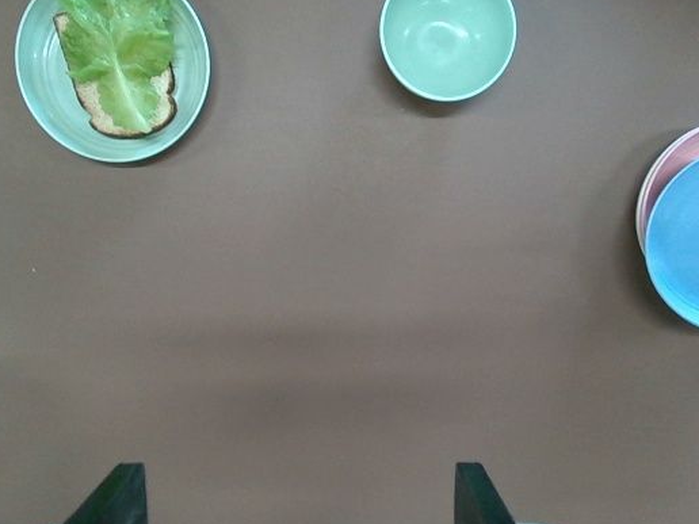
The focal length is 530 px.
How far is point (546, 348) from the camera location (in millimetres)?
612

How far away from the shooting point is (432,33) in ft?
1.843

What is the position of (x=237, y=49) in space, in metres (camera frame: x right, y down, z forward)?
(-0.120, -0.229, 0.566)

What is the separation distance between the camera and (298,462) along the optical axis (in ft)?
2.008

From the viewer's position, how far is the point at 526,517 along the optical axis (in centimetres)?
62.8

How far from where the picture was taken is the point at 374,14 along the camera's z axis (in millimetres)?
569

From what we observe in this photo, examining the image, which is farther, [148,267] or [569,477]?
[569,477]

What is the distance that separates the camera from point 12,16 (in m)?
0.552

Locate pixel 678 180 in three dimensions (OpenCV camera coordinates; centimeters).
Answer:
(36.3, -9.0, 58.9)

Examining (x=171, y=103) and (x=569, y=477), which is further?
(x=569, y=477)

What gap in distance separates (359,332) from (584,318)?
261mm

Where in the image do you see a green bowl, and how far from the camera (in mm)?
(447,27), 561 mm

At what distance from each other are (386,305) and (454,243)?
10.4 centimetres

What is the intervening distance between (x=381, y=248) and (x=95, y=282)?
32.5cm

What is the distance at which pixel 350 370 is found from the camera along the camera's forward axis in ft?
1.980

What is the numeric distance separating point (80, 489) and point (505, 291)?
55.2 centimetres

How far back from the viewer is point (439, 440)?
617 mm
